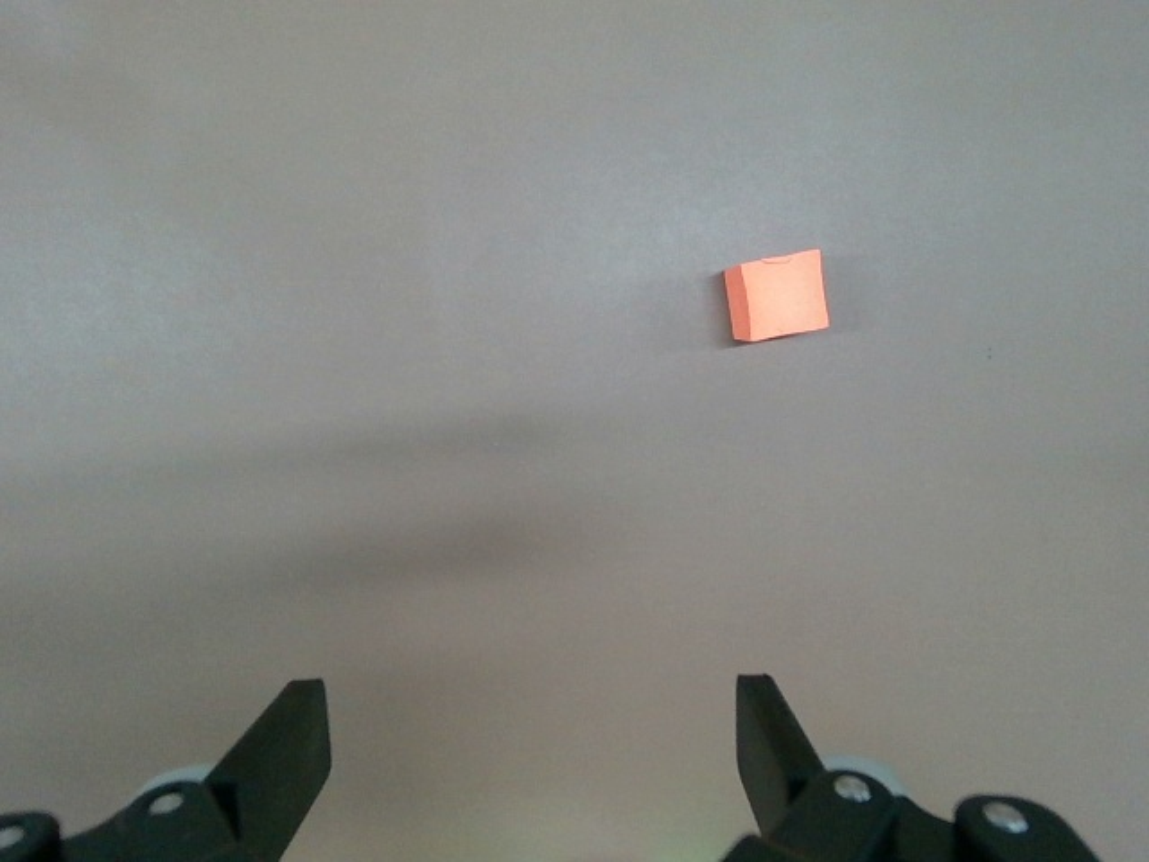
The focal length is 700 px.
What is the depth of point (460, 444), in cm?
60.4
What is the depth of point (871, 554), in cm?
61.5
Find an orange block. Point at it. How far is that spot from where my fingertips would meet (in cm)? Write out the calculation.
Where the fingertips would meet: pixel (533, 686), depth ≈ 16.4 cm
Orange block: pixel (776, 295), depth ≈ 53.8 cm
Ahead = object depth - fingertip depth = 53.8 - 16.4 = 37.4 cm
Right of the fingertips ≈ 16.4 cm
Down from the fingertips ≈ -16.7 cm
Total distance = sqrt(ahead^2 + right^2 + down^2) = sqrt(37.4^2 + 16.4^2 + (-16.7)^2) = 44.1 cm
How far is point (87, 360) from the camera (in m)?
0.594
